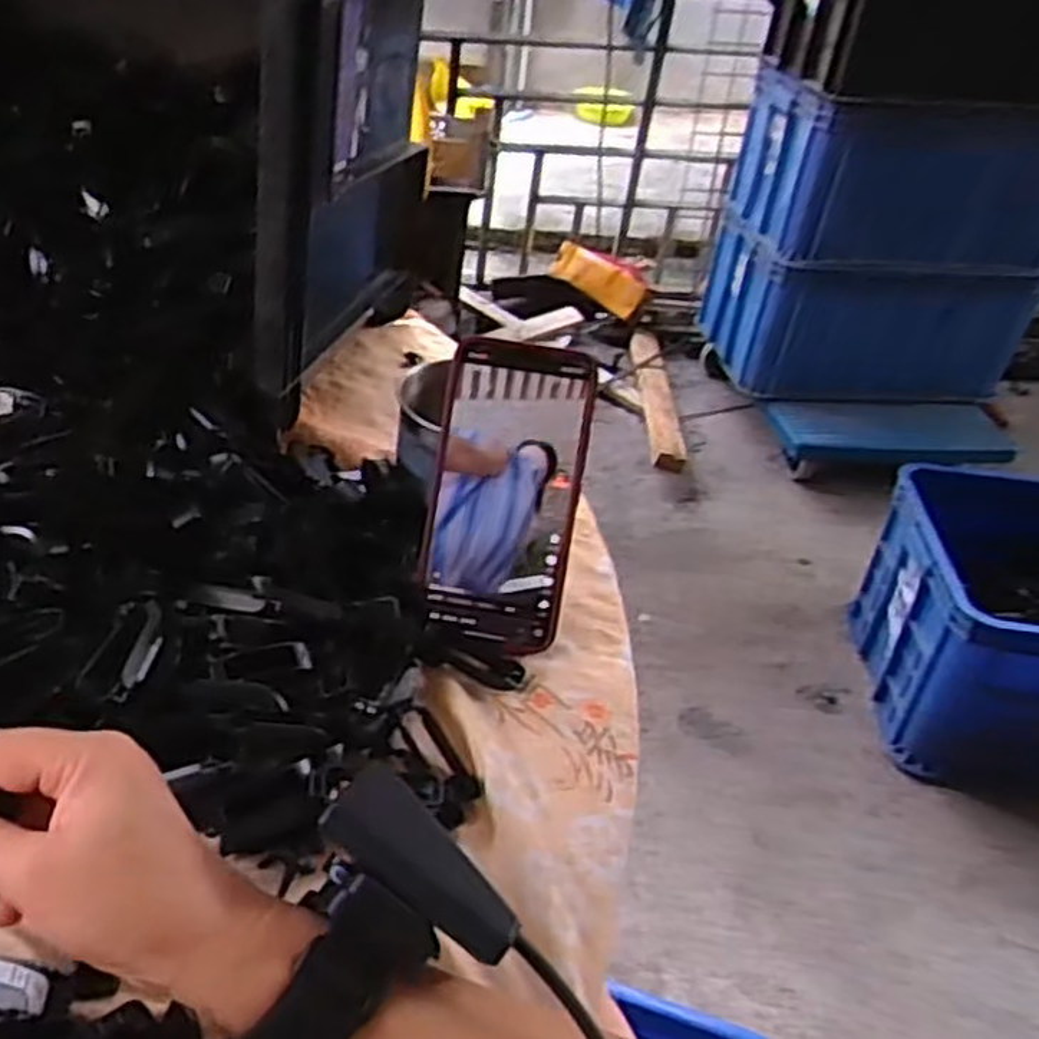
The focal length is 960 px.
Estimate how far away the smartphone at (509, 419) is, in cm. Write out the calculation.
Opposite edges: (521, 342), (481, 642)
Actual size across the line of sight ≈ 16.0 cm
Size in the image = √((521 − 481)² + (642 − 342)²) = 303 px
Distance = focal length × actual size / size in the image = 960 × 16.0 / 303 = 50.7 cm
